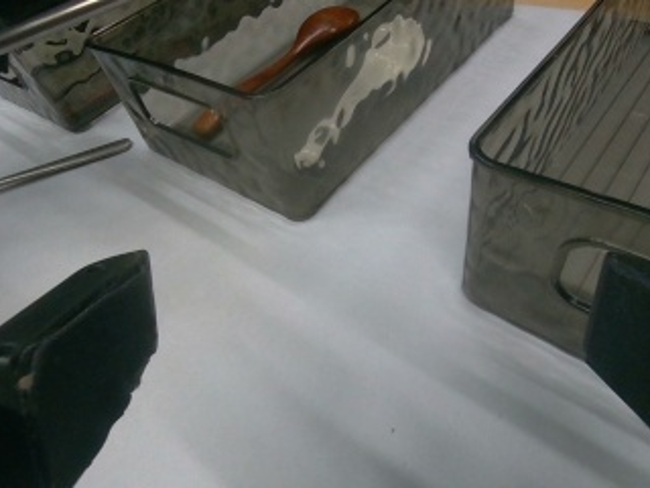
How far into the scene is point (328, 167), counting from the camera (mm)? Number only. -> 229
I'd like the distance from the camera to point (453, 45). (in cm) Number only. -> 28.1
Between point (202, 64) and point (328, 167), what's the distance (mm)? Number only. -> 155
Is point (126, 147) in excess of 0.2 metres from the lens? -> yes
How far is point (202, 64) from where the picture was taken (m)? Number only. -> 0.317
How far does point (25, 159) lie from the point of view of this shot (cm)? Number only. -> 32.7
